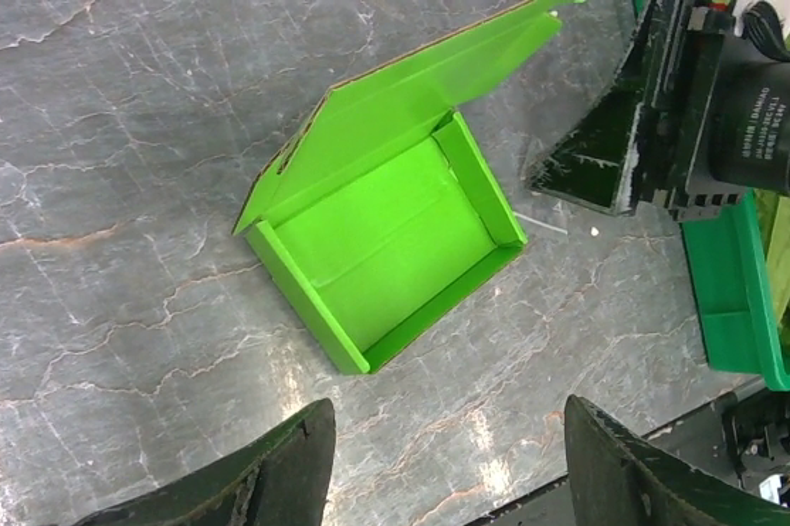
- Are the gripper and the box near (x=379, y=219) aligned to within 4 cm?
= No.
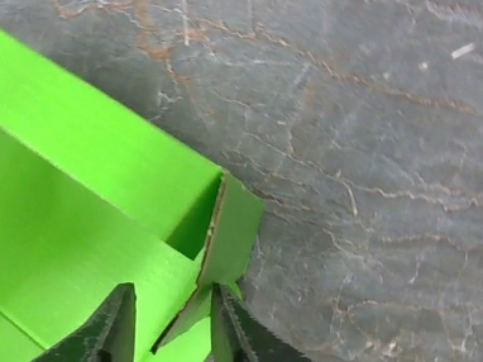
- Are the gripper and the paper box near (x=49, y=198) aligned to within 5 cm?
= No.
